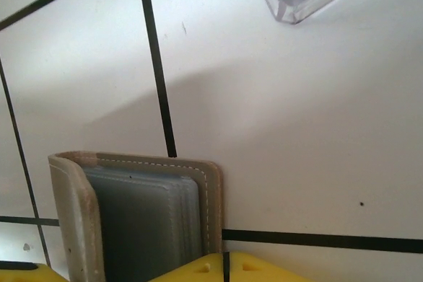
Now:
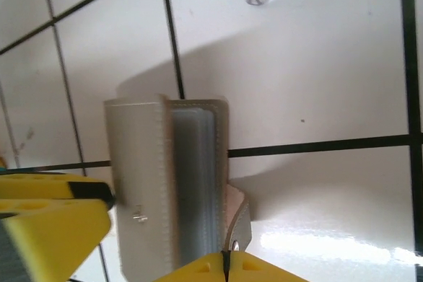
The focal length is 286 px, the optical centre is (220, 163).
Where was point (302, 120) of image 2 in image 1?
[361, 203]
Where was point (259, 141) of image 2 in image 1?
[287, 225]
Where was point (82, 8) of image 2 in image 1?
[30, 15]
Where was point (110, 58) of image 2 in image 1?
[68, 86]
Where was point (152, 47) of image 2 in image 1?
[126, 76]
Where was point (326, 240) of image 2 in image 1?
out of view
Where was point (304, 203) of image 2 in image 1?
out of view
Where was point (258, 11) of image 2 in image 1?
[290, 33]
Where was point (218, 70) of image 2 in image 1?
[224, 116]
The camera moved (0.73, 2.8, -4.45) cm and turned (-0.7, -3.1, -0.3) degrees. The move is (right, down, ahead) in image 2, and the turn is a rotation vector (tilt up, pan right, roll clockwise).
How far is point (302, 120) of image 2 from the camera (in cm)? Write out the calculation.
Same point in image 1: (361, 203)
Lens distortion: small
Without the rotation = (361, 203) rotated by (0.7, 3.1, 0.3) degrees = (380, 201)
Disparity in y = 201 − 120 = 81 px
Pixels from centre = 201 − 163 = 38 px
Depth = (focal length × move down − pixels from centre × move ahead) / disparity = (286 × 2.8 − 38 × (-4.45)) / 81 = (800.8 − (-169.1)) / 81 = 969.9 / 81 = 12.0 cm
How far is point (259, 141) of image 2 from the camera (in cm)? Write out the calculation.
Same point in image 1: (287, 225)
Lens distortion: small
Without the rotation = (287, 225) rotated by (0.7, 3.1, 0.3) degrees = (303, 223)
Disparity in y = 223 − 141 = 82 px
Pixels from centre = 223 − 163 = 60 px
Depth = (focal length × move down − pixels from centre × move ahead) / disparity = (286 × 2.8 − 60 × (-4.45)) / 82 = (800.8 − (-267)) / 82 = 1067.8 / 82 = 13.0 cm
